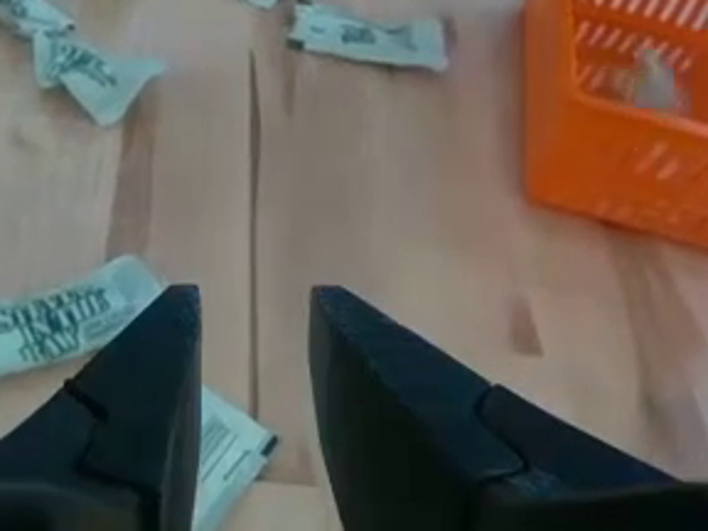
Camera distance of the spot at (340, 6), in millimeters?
Its depth is about 332 mm.
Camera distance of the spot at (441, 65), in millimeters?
Its depth is about 310 mm.
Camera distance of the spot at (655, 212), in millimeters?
Its depth is about 279 mm.
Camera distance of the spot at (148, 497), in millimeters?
Its depth is about 59 mm.
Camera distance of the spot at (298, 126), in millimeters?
Its depth is about 284 mm.
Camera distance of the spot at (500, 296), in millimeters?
Its depth is about 262 mm.
